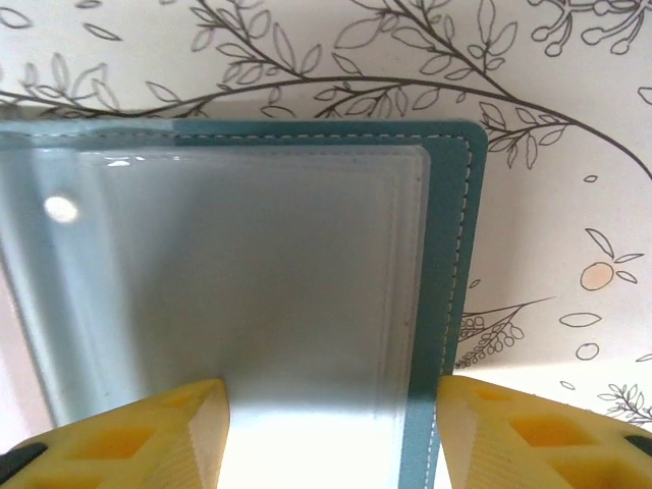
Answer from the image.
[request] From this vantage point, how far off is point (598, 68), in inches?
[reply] About 3.1 inches.
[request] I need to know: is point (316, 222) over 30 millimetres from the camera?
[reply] Yes.
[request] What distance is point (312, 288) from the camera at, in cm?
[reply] About 8.7 centimetres.
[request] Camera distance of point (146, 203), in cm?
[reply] About 7.8 centimetres.
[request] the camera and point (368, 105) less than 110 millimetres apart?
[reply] Yes.
